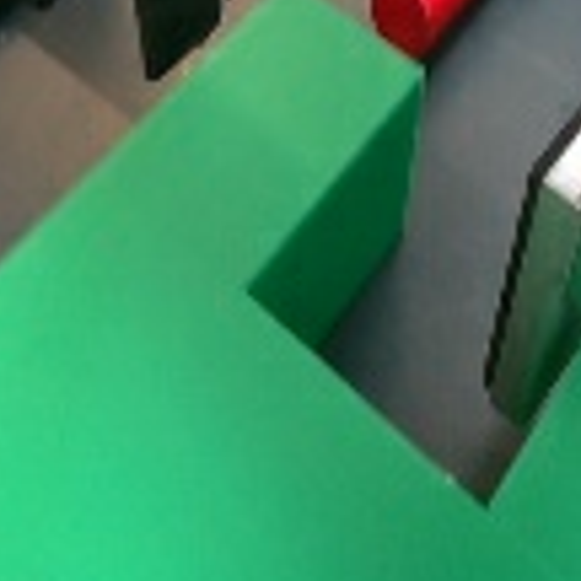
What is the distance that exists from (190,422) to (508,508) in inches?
1.62

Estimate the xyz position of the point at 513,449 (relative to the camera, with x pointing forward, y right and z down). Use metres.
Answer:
(0.141, 0.038, 0.020)

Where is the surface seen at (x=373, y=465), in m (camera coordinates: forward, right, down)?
(0.106, 0.011, 0.017)

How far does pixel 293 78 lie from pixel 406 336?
0.040m

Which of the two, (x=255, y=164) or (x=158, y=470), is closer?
(x=158, y=470)

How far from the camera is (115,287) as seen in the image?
0.119 m

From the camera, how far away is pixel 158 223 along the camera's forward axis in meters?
0.125

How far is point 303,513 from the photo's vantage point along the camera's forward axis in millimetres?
103

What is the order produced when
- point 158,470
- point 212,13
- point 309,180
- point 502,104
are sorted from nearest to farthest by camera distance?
point 158,470 → point 309,180 → point 212,13 → point 502,104

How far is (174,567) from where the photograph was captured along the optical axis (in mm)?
100

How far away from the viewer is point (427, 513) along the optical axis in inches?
4.06

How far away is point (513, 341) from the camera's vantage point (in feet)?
0.442

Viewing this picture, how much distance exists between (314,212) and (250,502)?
0.038 m

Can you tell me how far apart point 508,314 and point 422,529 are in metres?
0.042

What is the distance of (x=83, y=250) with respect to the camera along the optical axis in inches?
4.82

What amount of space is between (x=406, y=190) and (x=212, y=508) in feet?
0.228

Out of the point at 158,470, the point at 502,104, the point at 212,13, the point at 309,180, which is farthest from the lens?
the point at 502,104

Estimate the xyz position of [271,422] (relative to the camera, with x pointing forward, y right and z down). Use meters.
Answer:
(0.109, -0.002, 0.013)

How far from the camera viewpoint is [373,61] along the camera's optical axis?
0.141m

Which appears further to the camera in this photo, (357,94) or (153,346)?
(357,94)

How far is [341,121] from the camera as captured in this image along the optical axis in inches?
5.30

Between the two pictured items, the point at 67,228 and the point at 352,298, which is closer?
the point at 67,228

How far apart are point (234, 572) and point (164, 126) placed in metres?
0.059
